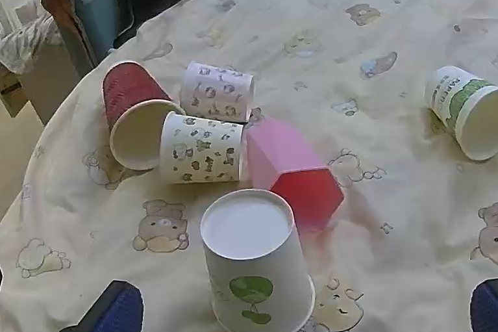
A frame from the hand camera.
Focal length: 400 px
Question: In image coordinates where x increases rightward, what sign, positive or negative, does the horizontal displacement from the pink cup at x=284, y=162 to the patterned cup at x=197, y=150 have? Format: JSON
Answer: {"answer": "negative"}

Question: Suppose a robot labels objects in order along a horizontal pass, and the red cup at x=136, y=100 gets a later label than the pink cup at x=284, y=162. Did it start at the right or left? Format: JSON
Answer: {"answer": "right"}

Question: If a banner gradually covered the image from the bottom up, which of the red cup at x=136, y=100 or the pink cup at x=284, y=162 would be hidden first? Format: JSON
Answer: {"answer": "the pink cup"}

